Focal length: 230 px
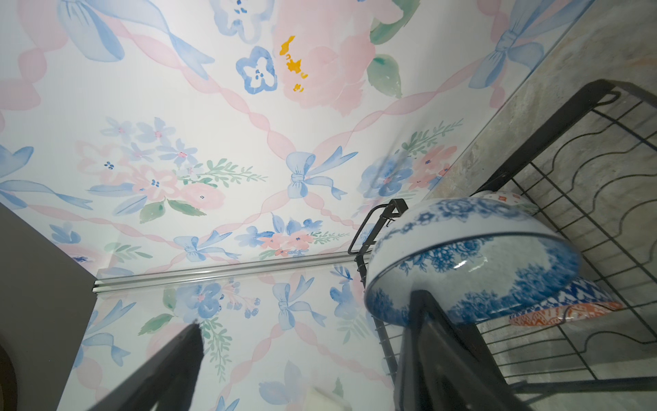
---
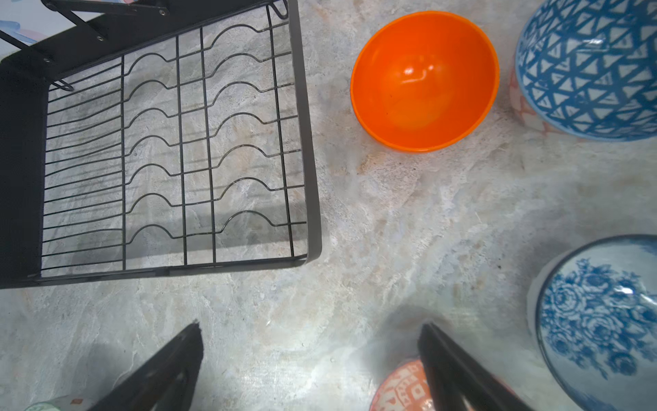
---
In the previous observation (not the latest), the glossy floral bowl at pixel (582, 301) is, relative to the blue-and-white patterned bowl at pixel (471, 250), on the right.
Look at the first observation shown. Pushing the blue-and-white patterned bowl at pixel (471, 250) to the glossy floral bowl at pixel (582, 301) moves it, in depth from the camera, farther
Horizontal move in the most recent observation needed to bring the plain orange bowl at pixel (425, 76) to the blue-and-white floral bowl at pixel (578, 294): right.
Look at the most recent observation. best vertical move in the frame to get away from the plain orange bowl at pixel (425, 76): down
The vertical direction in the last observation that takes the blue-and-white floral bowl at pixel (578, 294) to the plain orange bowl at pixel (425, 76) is up.
